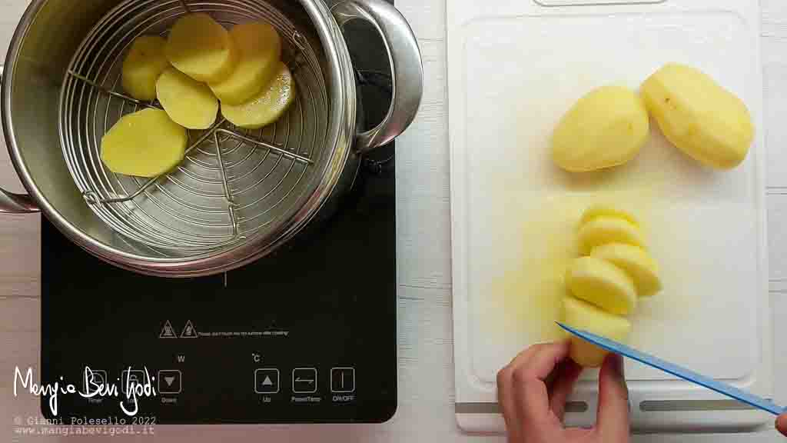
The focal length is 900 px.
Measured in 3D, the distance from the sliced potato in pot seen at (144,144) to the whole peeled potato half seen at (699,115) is 17.1 inches.
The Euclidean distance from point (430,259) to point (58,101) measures 12.8 inches.
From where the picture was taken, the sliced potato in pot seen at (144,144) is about 27.5 inches away.
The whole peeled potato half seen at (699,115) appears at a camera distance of 27.5 inches.
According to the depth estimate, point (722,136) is 27.5 inches from the camera.
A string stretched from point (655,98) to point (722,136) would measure 2.4 inches.
